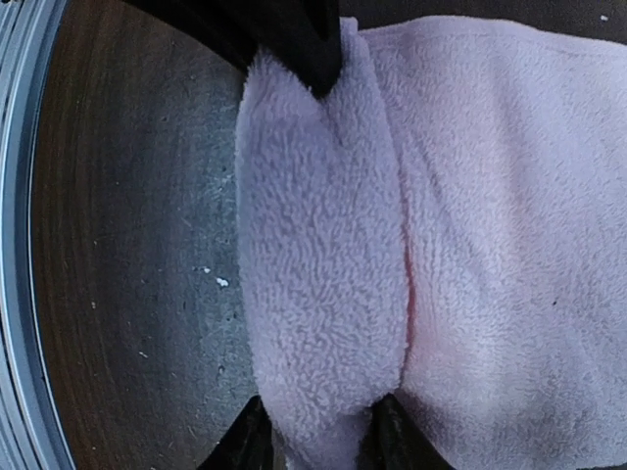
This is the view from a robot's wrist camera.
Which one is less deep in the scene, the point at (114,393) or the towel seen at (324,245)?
The towel seen at (324,245)
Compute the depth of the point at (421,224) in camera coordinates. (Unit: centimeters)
8.7 cm
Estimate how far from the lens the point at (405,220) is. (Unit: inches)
3.4 in
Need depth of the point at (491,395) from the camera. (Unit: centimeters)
8.3 cm
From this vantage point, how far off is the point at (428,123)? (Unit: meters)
0.088 m
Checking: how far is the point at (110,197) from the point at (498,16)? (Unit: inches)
6.7 in
